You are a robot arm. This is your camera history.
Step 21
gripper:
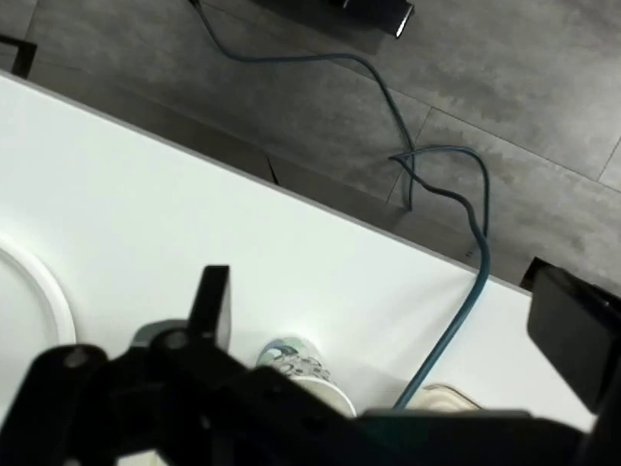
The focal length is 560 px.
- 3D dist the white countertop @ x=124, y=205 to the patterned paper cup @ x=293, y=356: 19.3 centimetres
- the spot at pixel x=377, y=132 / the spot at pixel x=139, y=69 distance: 57.0 centimetres
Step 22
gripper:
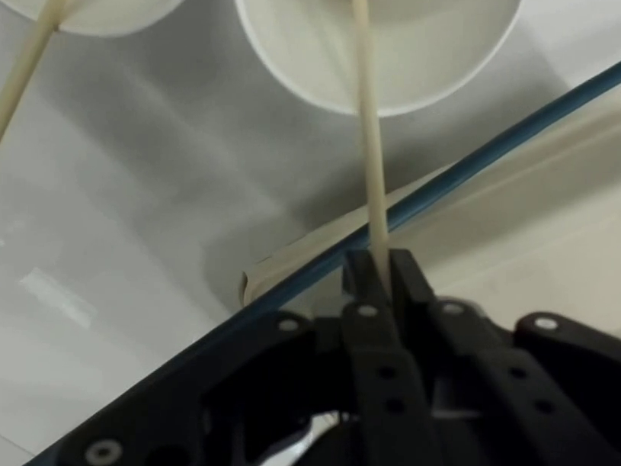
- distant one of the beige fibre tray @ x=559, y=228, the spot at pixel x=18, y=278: The spot at pixel x=18, y=278
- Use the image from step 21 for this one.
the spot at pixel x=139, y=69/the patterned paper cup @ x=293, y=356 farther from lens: The spot at pixel x=139, y=69
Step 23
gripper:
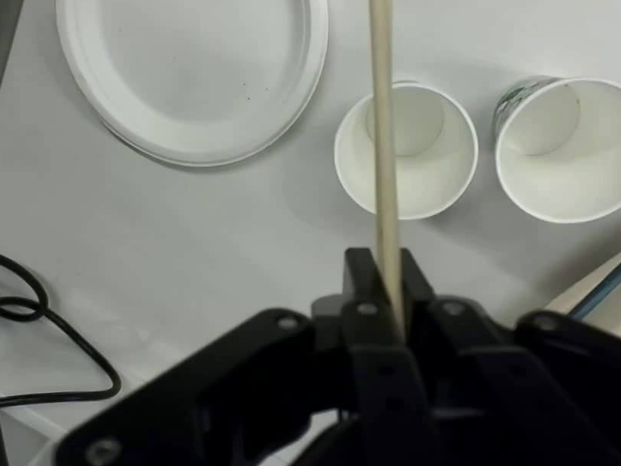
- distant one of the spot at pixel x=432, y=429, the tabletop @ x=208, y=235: The tabletop @ x=208, y=235
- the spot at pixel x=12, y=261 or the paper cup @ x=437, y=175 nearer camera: The paper cup @ x=437, y=175
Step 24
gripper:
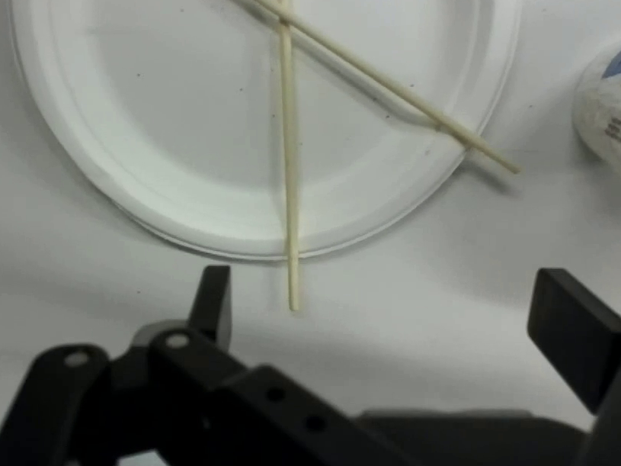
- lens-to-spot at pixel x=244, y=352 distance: 34.0 centimetres
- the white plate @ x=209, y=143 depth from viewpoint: 28.6 centimetres
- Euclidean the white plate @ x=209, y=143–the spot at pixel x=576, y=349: 20.0 centimetres
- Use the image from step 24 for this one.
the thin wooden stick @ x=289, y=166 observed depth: 28.7 centimetres
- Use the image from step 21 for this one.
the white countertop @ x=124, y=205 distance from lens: 47.3 centimetres
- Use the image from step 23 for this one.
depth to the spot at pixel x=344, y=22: 43.7 centimetres
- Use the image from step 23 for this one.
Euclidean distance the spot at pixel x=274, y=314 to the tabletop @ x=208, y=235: 41.7 centimetres
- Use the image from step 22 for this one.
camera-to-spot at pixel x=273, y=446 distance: 11.7 centimetres
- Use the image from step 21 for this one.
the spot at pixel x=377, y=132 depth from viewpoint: 133.5 centimetres
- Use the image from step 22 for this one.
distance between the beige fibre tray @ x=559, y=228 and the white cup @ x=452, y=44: 10.6 centimetres
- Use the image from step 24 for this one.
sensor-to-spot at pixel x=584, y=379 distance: 13.8 centimetres
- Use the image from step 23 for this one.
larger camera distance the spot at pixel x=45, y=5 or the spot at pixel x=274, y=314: The spot at pixel x=45, y=5
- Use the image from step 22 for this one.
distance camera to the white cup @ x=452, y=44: 20.2 centimetres
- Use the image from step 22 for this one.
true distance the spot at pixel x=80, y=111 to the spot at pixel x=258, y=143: 10.0 centimetres
